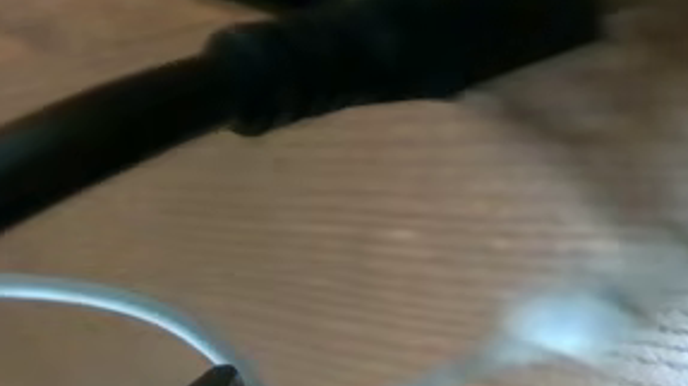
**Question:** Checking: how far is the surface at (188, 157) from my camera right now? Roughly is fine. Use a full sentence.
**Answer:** From the viewpoint of this photo, the surface at (188, 157) is 0.22 metres away.

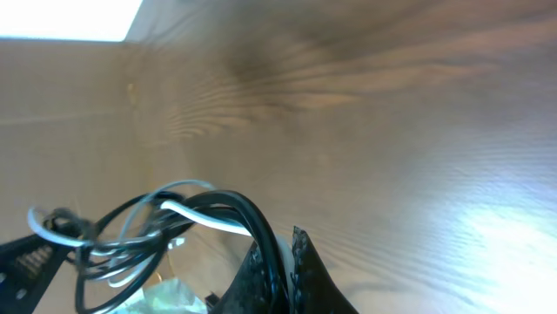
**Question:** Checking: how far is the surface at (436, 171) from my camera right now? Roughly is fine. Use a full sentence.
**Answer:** From the viewpoint of this photo, the surface at (436, 171) is 0.22 metres away.

